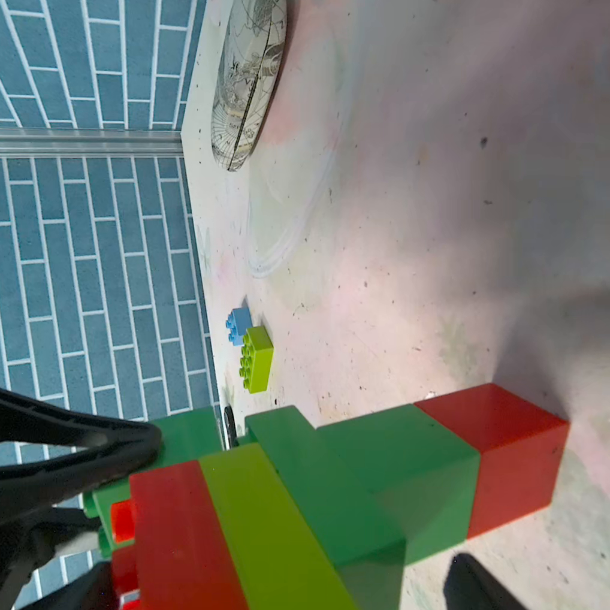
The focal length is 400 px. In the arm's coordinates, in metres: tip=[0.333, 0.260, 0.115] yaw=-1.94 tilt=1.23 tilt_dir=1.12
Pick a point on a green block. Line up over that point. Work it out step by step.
Green block: at (317, 530)
Going straight down, the gripper lands at: (588, 470)
Gap right in the image ≈ 0.002 m
Gap up in the image ≈ 0.011 m, ignoring height (the point only appears below the landing spot because of the viewpoint)
Image right, in the arm's axes = (cos(yaw), sin(yaw)) = (cos(-1.94), sin(-1.94)) = (-0.361, -0.933)
Image up, in the arm's axes = (-sin(yaw), cos(yaw)) = (0.933, -0.361)
Move = gap right × image right + gap up × image up = 0.002 × (-0.361, -0.933) + 0.011 × (0.933, -0.361) = (0.010, -0.006) m
Target = tip + move = (0.333, 0.260) + (0.010, -0.006) = (0.343, 0.254) m
Distance to move = √(0.010² + (-0.006)²) = 0.012 m
Lined up before moving (within 0.02 m)? 0.012 < 0.02, so yes
